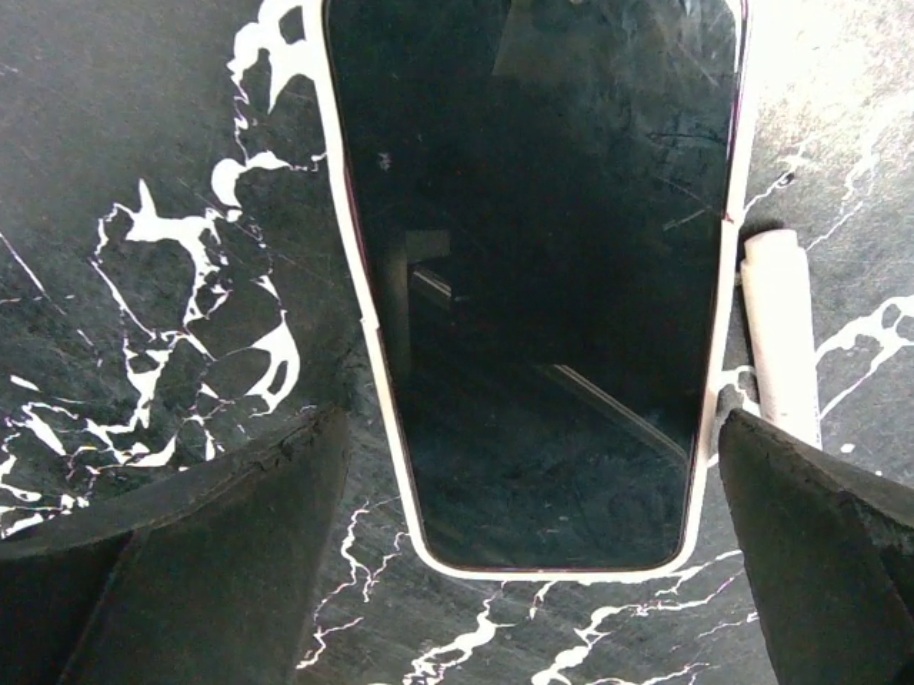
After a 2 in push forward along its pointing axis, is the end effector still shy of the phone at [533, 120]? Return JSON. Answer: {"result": false}
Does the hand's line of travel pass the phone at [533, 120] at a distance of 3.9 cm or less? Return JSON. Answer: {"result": false}
